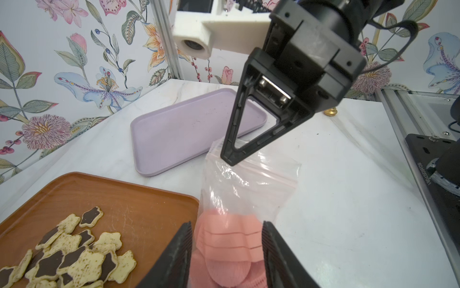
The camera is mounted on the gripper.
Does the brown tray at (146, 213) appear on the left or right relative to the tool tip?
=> Left
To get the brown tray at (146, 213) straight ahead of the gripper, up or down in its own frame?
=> Down
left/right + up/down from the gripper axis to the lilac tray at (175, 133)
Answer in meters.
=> 0.126 m left, 0.073 m down
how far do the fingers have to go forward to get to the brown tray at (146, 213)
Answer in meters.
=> 0.111 m
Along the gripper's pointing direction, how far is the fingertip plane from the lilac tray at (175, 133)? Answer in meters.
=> 0.290 m
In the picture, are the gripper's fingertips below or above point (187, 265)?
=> Above
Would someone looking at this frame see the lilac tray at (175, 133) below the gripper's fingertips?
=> No
